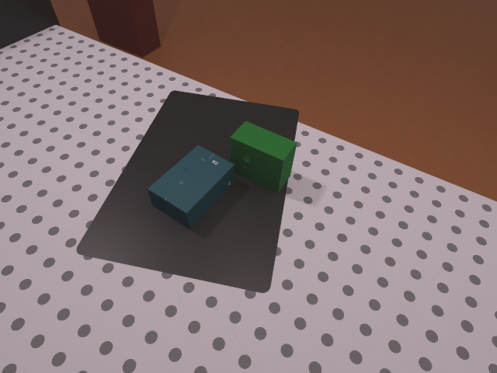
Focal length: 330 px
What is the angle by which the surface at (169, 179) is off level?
0 deg.
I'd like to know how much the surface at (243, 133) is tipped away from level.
0 deg.
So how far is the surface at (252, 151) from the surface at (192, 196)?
12.7 cm.
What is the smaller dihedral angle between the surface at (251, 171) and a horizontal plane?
90 deg.
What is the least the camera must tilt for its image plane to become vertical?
51 deg.
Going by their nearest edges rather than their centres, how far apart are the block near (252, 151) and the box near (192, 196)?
1.6 cm.
